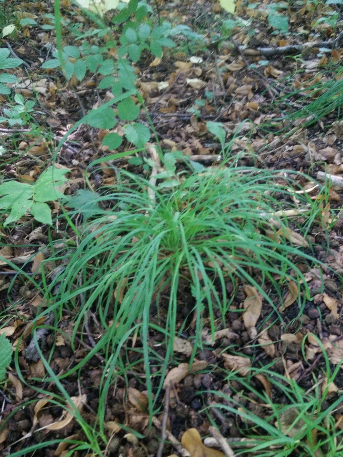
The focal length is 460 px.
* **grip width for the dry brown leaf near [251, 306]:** 0.03 metres
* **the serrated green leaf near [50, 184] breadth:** 0.05 metres
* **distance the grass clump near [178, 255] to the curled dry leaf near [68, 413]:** 0.26 metres
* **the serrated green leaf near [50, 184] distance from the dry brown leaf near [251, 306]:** 0.35 metres
